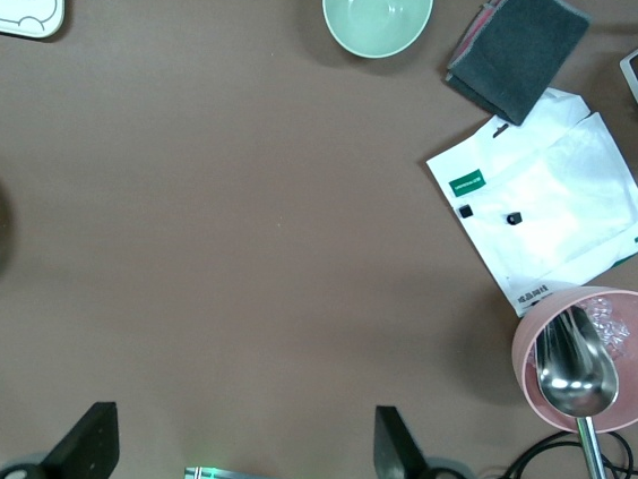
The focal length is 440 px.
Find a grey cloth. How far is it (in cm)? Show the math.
Location: (519, 45)
Edge pixels: (473, 19), (553, 75)
Span in pixels = sqrt((553 - 473)**2 + (75 - 19)**2) = 98 px
Physical span ~ 12.0 cm
Distance from the camera = focal length * physical span / span in pixels = 440 * 12.0 / 98 = 53.9 cm
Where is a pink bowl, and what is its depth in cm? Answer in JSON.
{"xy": [531, 374], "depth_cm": 58.4}
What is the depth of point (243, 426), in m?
0.678
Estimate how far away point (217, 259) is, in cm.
60.8
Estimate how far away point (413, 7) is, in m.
0.497
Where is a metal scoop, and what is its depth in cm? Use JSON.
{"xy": [576, 379], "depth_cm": 56.9}
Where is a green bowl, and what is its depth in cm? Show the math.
Location: (378, 15)
Edge pixels: (325, 20), (428, 20)
Span in pixels = 428 - 325 = 103 px
Physical span ~ 11.5 cm
Distance from the camera = focal length * physical span / span in pixels = 440 * 11.5 / 103 = 49.1 cm
